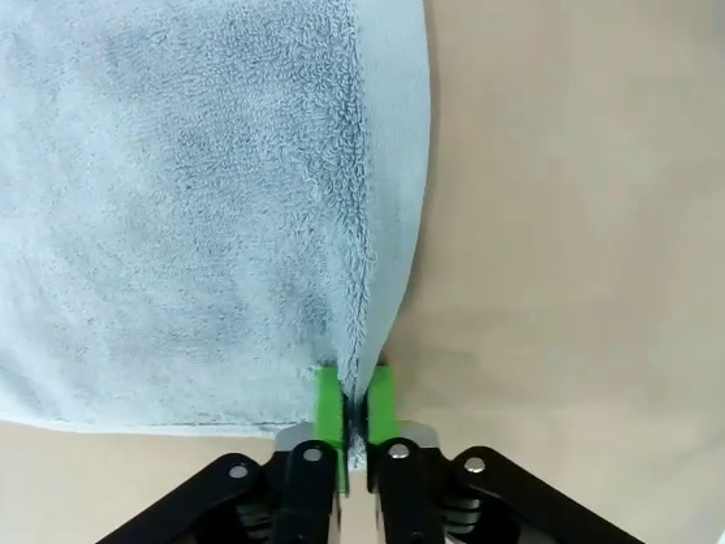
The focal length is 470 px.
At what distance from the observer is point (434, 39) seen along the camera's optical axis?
11.5cm

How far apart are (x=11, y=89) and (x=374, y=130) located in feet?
0.434

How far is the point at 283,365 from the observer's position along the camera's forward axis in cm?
15.4

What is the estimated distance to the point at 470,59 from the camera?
11.6 cm

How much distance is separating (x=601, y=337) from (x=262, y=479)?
114 millimetres

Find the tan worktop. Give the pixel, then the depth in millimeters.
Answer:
[592, 210], 128 millimeters

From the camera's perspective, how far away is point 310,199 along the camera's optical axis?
0.132 metres

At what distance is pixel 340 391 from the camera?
0.139 metres

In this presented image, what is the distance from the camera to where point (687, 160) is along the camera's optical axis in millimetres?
118

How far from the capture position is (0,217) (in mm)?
146

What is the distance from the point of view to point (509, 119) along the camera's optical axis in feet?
0.397

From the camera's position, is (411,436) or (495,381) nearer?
(411,436)

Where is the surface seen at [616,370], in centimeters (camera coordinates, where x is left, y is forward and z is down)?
(-8.9, 14.6, 3.4)

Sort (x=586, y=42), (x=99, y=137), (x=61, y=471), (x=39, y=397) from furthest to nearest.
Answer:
1. (x=61, y=471)
2. (x=39, y=397)
3. (x=99, y=137)
4. (x=586, y=42)

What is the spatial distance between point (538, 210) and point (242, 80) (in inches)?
3.62

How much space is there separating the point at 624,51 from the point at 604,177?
0.124 feet

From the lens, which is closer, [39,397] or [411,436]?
[411,436]

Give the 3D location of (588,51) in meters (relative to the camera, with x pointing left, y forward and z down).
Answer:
(-0.063, 0.111, -0.061)
